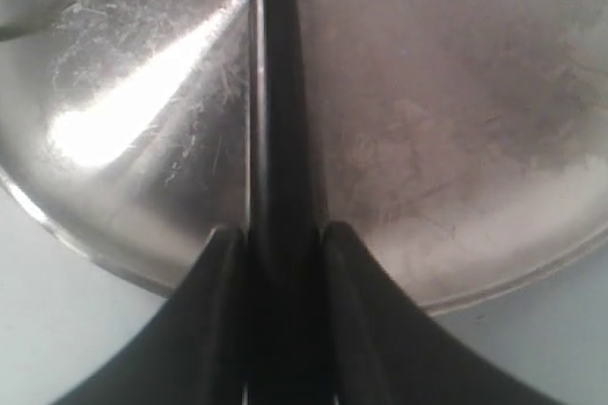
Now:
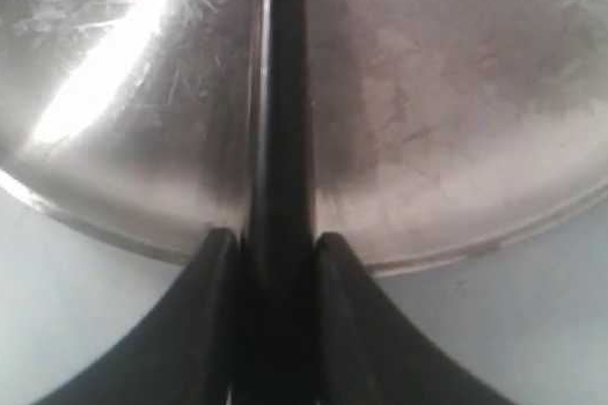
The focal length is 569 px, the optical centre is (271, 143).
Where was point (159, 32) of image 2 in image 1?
[203, 109]
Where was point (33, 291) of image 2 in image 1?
[84, 332]
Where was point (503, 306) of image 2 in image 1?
[504, 352]
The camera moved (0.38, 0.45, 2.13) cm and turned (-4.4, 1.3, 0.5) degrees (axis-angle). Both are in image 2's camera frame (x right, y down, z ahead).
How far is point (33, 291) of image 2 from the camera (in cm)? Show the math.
Match in image 1: (84, 332)
Lens distortion: small
With the camera's turn undone = (84, 332) rotated by (4.4, -1.3, -0.5) degrees = (75, 287)
Disparity in x = 75 − 33 = 42 px
Pixels from centre = 75 − 271 = -196 px
Depth = (focal length × move right − pixels from centre × move ahead) / disparity = (569 × 0.38 − (-196) × 2.13) / 42 = (216.22 − (-417.48)) / 42 = 633.7 / 42 = 15.1 cm
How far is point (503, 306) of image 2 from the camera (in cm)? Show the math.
Match in image 1: (504, 352)
Lens distortion: small
With the camera's turn undone = (504, 352) rotated by (4.4, -1.3, -0.5) degrees = (485, 300)
Disparity in x = 485 − 503 = -18 px
Pixels from centre = 485 − 271 = 214 px
Depth = (focal length × move right − pixels from centre × move ahead) / disparity = (569 × 0.38 − 214 × 2.13) / (-18) = (216.22 − 455.82) / (-18) = -239.6 / (-18) = 13.3 cm
